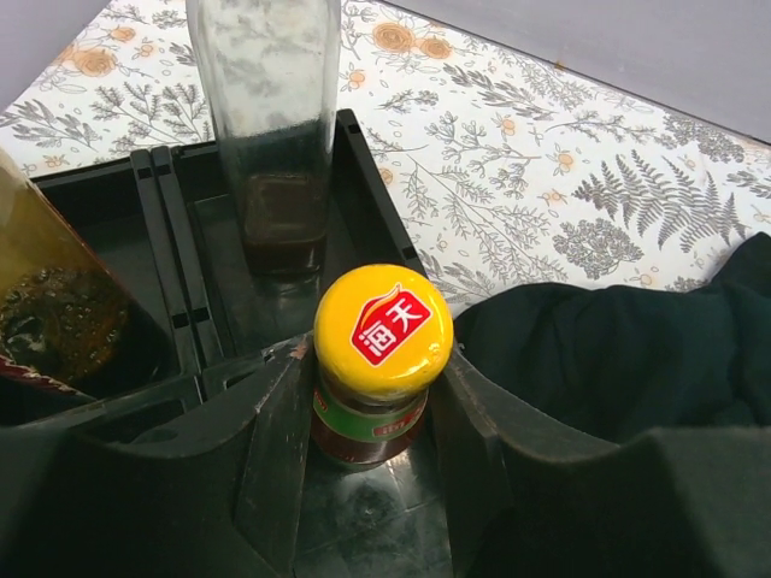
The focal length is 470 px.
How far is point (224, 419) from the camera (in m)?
0.084
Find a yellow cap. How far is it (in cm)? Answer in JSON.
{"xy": [383, 322], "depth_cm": 10.7}
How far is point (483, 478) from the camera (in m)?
0.080
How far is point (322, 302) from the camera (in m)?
0.111
